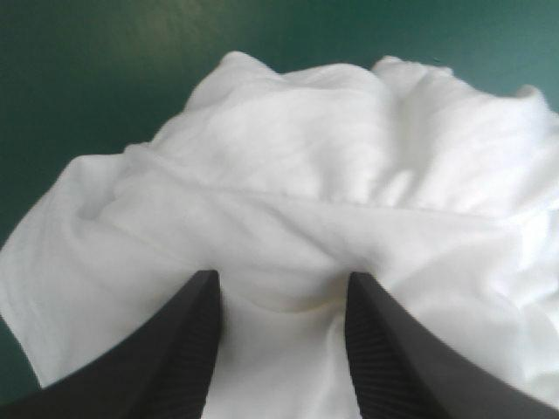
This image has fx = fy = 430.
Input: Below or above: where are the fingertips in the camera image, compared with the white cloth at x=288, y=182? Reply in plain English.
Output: The fingertips appear below the white cloth at x=288, y=182 in the camera image.
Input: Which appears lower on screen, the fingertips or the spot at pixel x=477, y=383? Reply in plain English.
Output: The spot at pixel x=477, y=383 is lower in the camera image.
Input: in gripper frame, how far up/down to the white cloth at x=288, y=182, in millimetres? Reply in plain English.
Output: The up/down move of the end effector in its own frame that lines it up with the white cloth at x=288, y=182 is 33 mm up.
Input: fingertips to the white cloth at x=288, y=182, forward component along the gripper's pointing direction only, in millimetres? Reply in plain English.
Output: The forward offset of the white cloth at x=288, y=182 from the gripper's fingertips along the gripper's pointing direction is 9 mm.
